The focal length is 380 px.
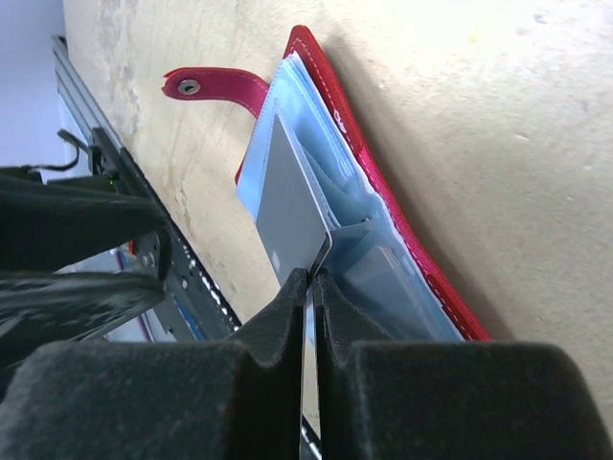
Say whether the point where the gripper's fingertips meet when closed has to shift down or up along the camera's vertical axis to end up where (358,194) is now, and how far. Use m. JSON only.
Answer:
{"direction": "up", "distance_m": 0.029}

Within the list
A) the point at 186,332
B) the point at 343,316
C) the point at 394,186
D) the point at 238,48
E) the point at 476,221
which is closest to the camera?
the point at 343,316

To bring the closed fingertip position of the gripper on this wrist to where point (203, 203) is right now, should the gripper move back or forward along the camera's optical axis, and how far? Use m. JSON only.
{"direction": "forward", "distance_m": 0.116}

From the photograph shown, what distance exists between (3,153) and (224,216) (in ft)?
1.715

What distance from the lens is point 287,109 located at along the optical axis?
0.468 feet

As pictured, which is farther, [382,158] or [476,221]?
[382,158]

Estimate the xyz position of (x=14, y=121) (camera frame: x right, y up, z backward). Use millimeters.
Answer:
(-432, 165, -538)

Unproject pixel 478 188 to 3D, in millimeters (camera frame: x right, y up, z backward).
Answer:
(50, 14, -113)

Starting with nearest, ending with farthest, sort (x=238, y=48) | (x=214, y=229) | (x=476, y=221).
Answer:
(x=476, y=221)
(x=238, y=48)
(x=214, y=229)

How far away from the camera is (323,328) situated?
88 millimetres

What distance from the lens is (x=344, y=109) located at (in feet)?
0.410

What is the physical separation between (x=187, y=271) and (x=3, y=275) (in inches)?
8.69

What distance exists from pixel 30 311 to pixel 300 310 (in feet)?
0.237

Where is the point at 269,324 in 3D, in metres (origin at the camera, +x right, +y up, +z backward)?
(-0.010, -0.021, -0.089)

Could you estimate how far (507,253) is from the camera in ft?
0.364

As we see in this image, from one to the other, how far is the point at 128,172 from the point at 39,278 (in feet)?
0.987

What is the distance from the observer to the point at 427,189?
0.127 meters

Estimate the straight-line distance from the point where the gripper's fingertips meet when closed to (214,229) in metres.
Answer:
0.133

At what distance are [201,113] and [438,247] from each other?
177mm

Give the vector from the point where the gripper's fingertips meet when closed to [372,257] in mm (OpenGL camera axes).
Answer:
(20, 9, 29)

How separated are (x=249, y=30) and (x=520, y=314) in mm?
170

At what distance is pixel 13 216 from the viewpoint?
110 millimetres

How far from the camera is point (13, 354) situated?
11.2 centimetres

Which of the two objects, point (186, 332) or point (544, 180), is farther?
point (186, 332)

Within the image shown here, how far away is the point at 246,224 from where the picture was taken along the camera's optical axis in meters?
0.225

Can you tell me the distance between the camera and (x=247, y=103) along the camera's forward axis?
180 millimetres

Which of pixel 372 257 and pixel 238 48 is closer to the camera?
pixel 372 257
